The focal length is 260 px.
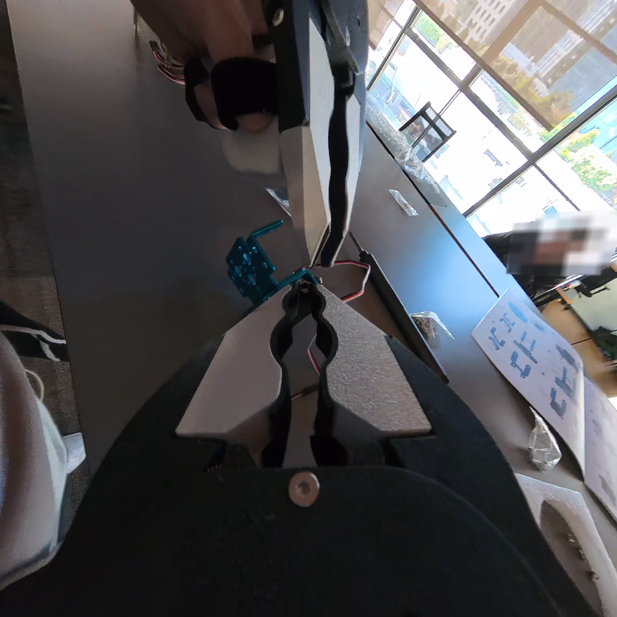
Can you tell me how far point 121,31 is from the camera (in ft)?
0.946

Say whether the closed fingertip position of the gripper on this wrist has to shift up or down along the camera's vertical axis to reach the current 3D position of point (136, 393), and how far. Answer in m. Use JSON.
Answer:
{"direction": "down", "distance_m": 0.056}

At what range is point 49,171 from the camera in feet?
0.546

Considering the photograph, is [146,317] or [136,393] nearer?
[136,393]

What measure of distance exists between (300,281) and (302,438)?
9.8 cm

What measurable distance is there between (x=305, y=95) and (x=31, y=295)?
1.378 m

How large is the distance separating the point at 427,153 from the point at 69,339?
292.3cm

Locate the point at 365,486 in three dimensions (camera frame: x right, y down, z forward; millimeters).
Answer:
(11, 35, 50)

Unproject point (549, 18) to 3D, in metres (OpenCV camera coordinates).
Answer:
(2.258, -2.722, 2.427)

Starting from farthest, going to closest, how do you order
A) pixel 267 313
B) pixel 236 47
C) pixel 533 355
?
1. pixel 533 355
2. pixel 236 47
3. pixel 267 313

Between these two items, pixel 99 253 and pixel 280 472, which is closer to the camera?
pixel 280 472

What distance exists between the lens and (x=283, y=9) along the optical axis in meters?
0.098

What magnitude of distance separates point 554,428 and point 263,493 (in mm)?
419

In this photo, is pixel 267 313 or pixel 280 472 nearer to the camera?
pixel 280 472

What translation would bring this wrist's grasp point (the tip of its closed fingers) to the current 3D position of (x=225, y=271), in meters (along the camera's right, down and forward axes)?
(-0.061, -0.015, 0.043)

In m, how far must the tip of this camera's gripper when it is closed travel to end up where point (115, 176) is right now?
0.167

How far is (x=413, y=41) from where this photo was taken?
3314mm

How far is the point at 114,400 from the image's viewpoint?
0.125 meters

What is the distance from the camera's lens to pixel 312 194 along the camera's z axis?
0.126 meters

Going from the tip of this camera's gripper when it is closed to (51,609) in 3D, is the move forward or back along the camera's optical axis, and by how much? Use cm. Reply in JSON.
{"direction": "back", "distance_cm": 11.4}

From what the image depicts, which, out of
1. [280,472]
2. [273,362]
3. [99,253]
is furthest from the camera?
[99,253]

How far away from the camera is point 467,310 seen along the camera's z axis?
0.382 metres

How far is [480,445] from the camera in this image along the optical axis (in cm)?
6.1

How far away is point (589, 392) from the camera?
0.462 m

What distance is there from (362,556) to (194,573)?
0.027 meters

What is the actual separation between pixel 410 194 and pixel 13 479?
598mm

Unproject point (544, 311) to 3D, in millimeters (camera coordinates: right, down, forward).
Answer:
(2920, 34, 3202)
